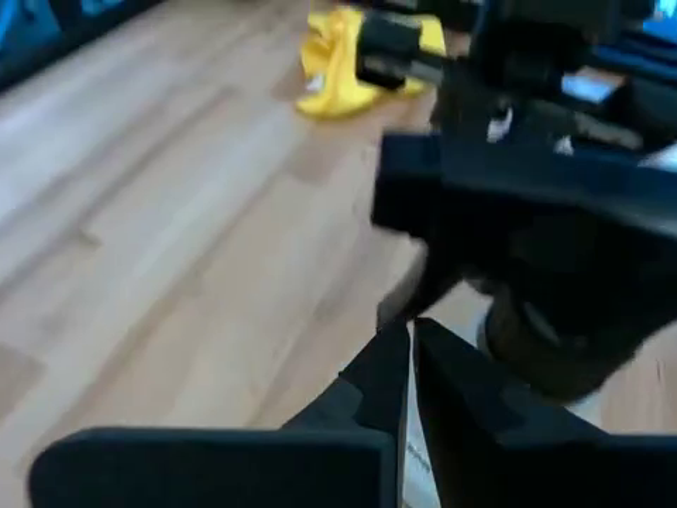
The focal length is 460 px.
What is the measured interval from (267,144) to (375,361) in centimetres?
46.1

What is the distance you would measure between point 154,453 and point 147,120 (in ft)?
1.776

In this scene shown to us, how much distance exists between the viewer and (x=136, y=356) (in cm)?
33.3

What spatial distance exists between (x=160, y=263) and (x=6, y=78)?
0.338m

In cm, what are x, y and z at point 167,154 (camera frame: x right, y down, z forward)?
(-17.8, -10.3, 48.1)

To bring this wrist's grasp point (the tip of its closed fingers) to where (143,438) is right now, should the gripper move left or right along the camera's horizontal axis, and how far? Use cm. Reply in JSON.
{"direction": "left", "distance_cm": 3.0}

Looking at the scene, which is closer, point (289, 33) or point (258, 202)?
point (258, 202)

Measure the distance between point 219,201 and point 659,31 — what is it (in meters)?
0.659

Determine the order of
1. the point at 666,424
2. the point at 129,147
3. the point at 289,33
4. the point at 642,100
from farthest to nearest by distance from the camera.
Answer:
the point at 289,33 > the point at 129,147 > the point at 666,424 > the point at 642,100

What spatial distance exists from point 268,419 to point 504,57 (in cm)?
26.6

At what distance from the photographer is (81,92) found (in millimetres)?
533

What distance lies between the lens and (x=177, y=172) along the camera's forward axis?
1.524 ft

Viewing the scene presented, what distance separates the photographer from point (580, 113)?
254 mm

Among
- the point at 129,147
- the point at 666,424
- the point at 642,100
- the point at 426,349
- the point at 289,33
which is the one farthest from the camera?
the point at 289,33

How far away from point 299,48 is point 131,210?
1.224 ft

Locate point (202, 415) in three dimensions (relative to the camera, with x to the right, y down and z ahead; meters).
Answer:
(-0.092, 0.110, 0.311)

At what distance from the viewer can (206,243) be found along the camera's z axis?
41.0 centimetres

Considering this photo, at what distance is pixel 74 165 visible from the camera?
0.454m

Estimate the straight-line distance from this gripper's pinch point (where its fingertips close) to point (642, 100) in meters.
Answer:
0.237

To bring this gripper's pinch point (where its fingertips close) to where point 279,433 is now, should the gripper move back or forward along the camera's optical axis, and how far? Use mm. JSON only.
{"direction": "back", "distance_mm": 72}

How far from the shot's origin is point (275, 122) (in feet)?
1.772

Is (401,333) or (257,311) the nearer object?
(401,333)

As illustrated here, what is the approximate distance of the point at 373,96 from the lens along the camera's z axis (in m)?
0.563

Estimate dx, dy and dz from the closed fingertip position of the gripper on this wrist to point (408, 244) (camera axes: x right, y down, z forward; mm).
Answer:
(53, -29, 329)

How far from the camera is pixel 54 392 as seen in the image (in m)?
0.310

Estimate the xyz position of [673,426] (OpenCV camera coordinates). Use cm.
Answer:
(25.9, 13.4, 34.0)

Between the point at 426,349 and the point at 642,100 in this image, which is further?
the point at 642,100
